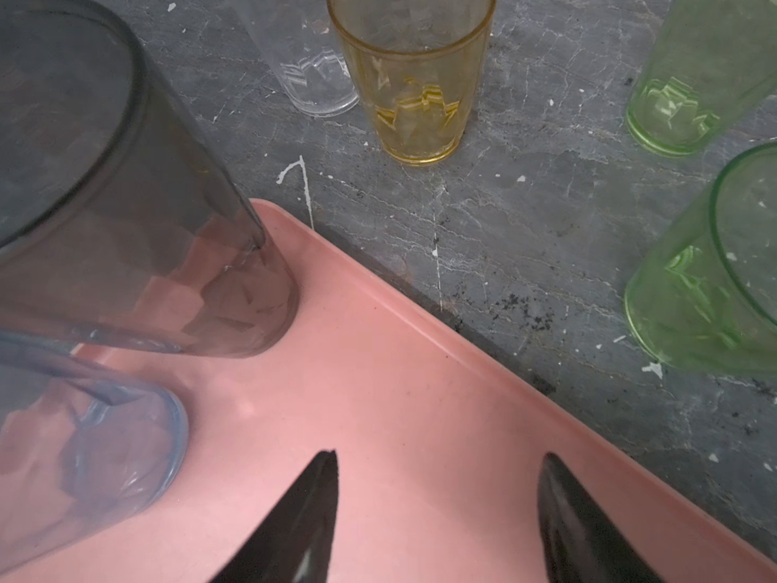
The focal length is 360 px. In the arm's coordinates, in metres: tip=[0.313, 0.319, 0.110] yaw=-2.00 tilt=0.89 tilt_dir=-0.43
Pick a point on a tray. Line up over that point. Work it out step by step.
Tray: pixel (371, 383)
Spot straight below the gripper: (432, 450)
Error right in the image ≈ -0.033 m
Error up in the image ≈ 0.031 m
Image right, in the arm's axes = (cos(yaw), sin(yaw)) = (cos(-2.00), sin(-2.00)) = (-0.416, -0.909)
Image up, in the arm's axes = (-sin(yaw), cos(yaw)) = (0.909, -0.416)
Move = error right × image right + error up × image up = -0.033 × (-0.416, -0.909) + 0.031 × (0.909, -0.416) = (0.042, 0.017) m
Goal = tip + move = (0.313, 0.319) + (0.042, 0.017) = (0.355, 0.336) m
Length of the move = √(0.042² + 0.017²) = 0.045 m
Lined up already (within 0.02 m)? 0.045 ≥ 0.02, so no
